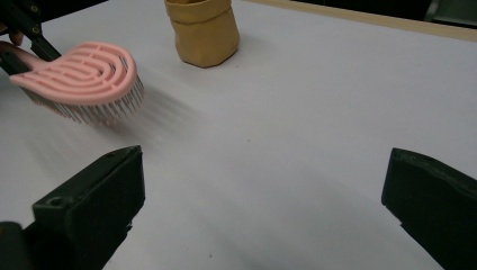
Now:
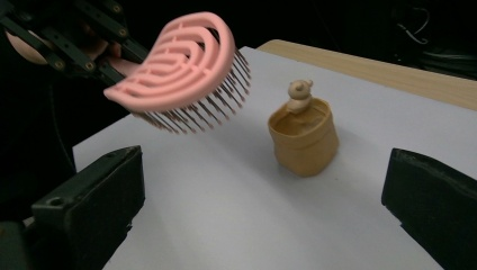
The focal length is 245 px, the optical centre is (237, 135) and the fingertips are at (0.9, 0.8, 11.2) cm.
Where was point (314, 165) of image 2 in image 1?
[215, 50]
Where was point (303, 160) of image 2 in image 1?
[203, 41]
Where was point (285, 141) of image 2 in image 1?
[182, 14]
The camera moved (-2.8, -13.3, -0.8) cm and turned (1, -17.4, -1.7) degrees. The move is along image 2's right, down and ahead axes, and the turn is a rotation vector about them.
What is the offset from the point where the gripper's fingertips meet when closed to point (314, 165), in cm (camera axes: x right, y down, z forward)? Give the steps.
Same point in image 1: (215, 50)
Lens distortion: small
Without the rotation = (215, 50) rotated by (-1, 17.4, 1.7) degrees = (293, 54)
Parallax in y = 54 - 165 = -111 px
Pixels from centre = 54 - 135 = -81 px
Depth = (focal length · move down - pixels from centre · move ahead) / parallax = (245 · (-13.3) - (-81) · (-0.8)) / (-111) = (-3258.5 - 64.8) / (-111) = -3323.3 / (-111) = 29.9 cm
Right of the camera = (x - centre x) · depth / focal length = (314 - 237) · 29.9 / 245 = 9.4 cm
Down from the camera = (y - centre y) · depth / focal length = (165 - 135) · 29.9 / 245 = 3.7 cm
From the fingertips = (right, down, depth) - fingertips = (9.4, 3.7, 29.9) - (0.9, 0.8, 11.2) = (8.5, 2.9, 18.7) cm
If I closed now, would that point be between the fingertips? no
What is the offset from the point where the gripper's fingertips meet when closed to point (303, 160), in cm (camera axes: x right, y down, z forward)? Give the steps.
Same point in image 1: (203, 41)
Lens distortion: small
Without the rotation = (203, 41) rotated by (-1, 17.4, 1.7) degrees = (281, 46)
Parallax in y = 46 - 160 = -114 px
Pixels from centre = 46 - 135 = -89 px
Depth = (focal length · move down - pixels from centre · move ahead) / parallax = (245 · (-13.3) - (-89) · (-0.8)) / (-114) = (-3258.5 - 71.2) / (-114) = -3329.7 / (-114) = 29.2 cm
Right of the camera = (x - centre x) · depth / focal length = (303 - 237) · 29.2 / 245 = 7.9 cm
Down from the camera = (y - centre y) · depth / focal length = (160 - 135) · 29.2 / 245 = 3.0 cm
From the fingertips = (right, down, depth) - fingertips = (7.9, 3.0, 29.2) - (0.9, 0.8, 11.2) = (7.0, 2.2, 18.0) cm
If I closed now, would that point be between the fingertips? no
